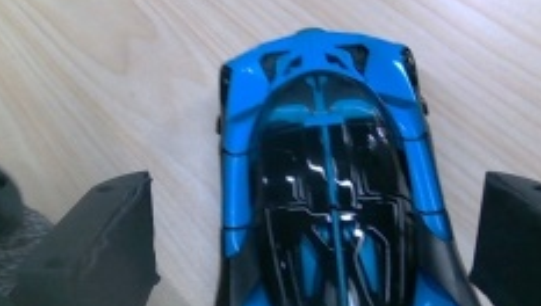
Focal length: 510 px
I'm checking: the point at column 203, row 130 further than 12 cm from the camera? Yep.
For this image, determine the depth of the point at column 207, row 186. Answer in centimetres. Tell me briefly. That's 17.7 cm.
Who's closer to the camera, the point at column 312, row 98 or the point at column 186, row 52? Tell me briefly. The point at column 312, row 98, by the look of it.
Seen from the camera, which is farther off, the point at column 472, row 103 or the point at column 52, row 98? Tell me briefly. The point at column 52, row 98 is the farther one.
Can you tell if the point at column 439, row 128 is more than 8 cm away from the camera? Yep.
How far is it from the point at column 207, row 186 over to the point at column 186, row 52? Answer in centimetres. Tell me briefly. Just about 7.2 cm.
